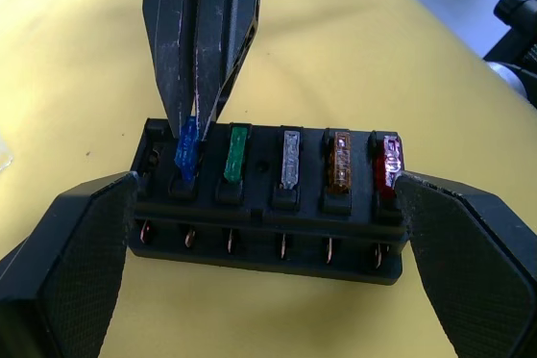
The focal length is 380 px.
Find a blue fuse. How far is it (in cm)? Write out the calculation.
Position in the image: (184, 150)
Edge pixels: (183, 180), (190, 116)
Size in pixels = √((190 − 183)² + (180 − 116)²) = 64 px
Real size ≈ 2.1 cm
Distance from the camera = focal length × real size ÷ size in pixels = 380 × 2.1 ÷ 64 = 12.5 cm
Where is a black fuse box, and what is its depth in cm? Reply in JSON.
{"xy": [268, 224], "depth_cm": 11.7}
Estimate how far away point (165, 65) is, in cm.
11.5
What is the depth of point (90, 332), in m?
0.070
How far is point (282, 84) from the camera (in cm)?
18.3
